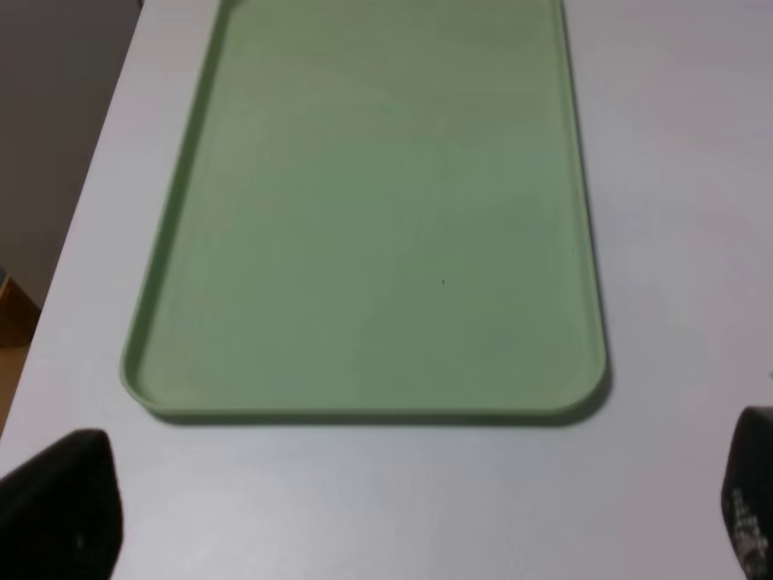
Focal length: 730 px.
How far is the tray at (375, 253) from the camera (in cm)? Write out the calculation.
True size ~ 26.3 cm
Edges: (164, 210), (586, 210)
Size in the image = 586 - 164 = 422 px
Distance = focal length * true size / size in the image = 730 * 26.3 / 422 = 45.5 cm
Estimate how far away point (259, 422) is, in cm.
39.0
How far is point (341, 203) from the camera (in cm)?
46.8
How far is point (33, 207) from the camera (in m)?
1.044
